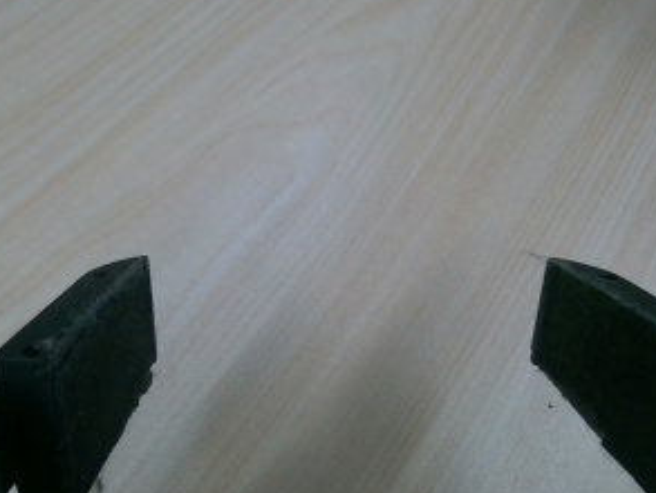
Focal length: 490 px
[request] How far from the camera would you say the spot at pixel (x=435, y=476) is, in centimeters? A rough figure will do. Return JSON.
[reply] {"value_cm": 12}
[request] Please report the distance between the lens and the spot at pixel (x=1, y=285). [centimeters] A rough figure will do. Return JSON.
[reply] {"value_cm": 13}
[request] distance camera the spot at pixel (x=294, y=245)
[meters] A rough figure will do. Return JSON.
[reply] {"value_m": 0.15}
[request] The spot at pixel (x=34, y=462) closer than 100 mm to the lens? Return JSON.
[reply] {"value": true}
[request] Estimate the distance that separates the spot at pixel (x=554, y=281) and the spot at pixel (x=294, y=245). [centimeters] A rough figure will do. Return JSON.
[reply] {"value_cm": 8}
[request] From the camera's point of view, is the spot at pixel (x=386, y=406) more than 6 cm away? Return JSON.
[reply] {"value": true}
